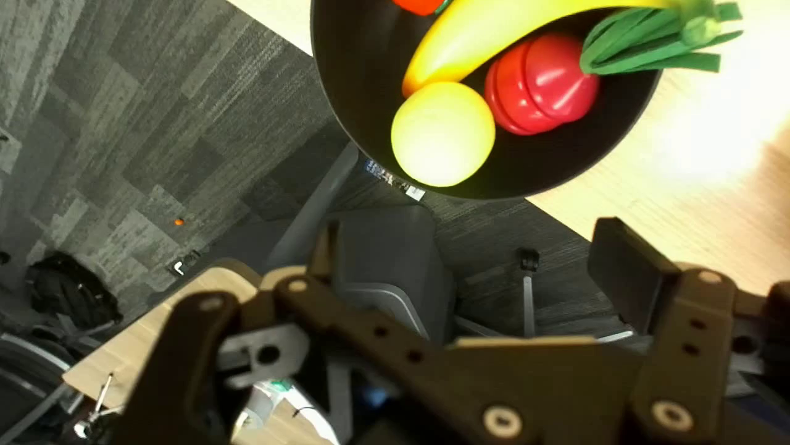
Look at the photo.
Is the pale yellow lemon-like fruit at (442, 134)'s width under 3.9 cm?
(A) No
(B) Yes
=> (A) No
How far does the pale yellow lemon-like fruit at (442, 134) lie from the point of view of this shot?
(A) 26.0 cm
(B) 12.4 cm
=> (A) 26.0 cm
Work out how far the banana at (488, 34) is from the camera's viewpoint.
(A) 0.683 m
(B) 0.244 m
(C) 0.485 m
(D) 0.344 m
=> (B) 0.244 m
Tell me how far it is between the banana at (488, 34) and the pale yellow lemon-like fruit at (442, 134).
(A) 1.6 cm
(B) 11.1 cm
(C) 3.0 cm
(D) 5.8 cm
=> (D) 5.8 cm
